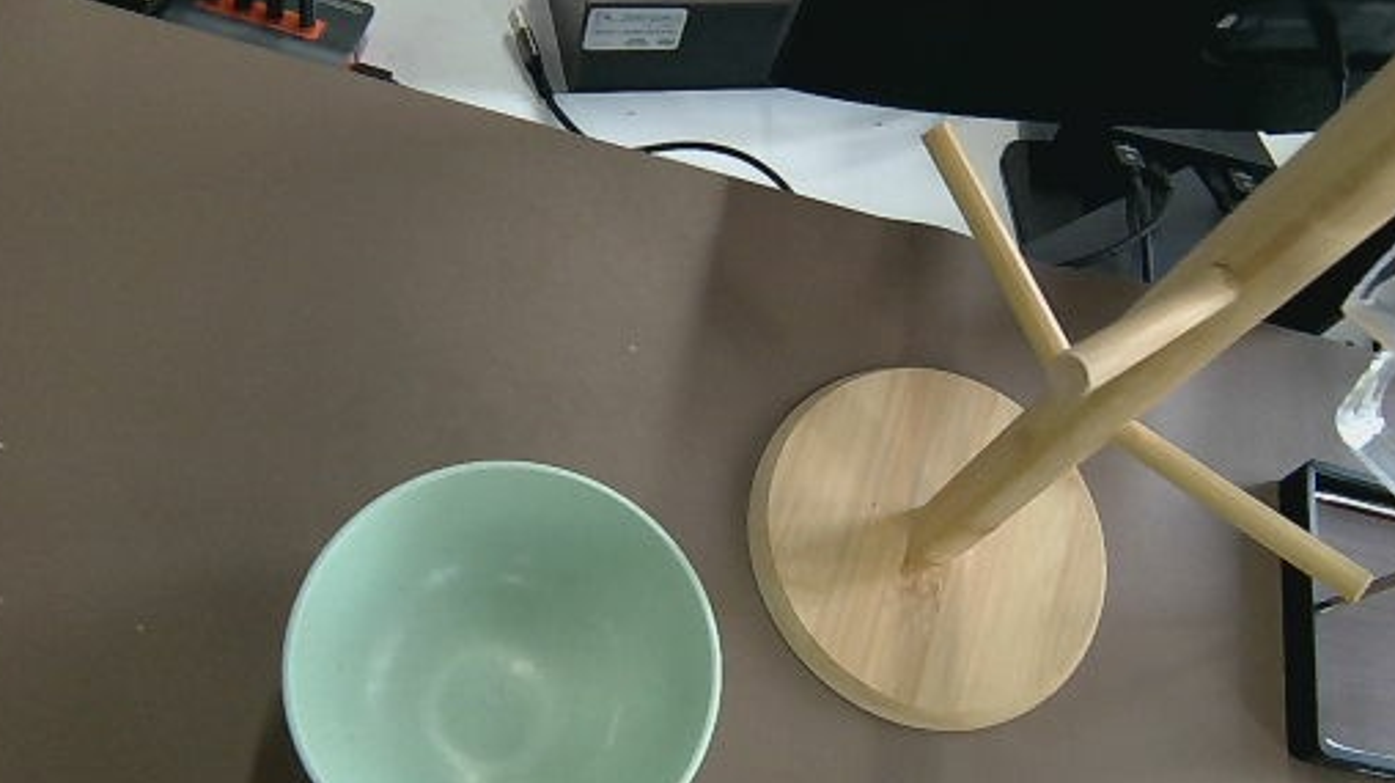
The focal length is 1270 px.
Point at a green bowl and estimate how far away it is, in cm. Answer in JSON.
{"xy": [503, 638], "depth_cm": 43.9}
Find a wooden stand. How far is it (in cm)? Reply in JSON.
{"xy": [904, 501], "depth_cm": 50.3}
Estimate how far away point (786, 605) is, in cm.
47.6
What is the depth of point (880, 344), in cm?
54.1
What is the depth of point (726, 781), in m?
0.46
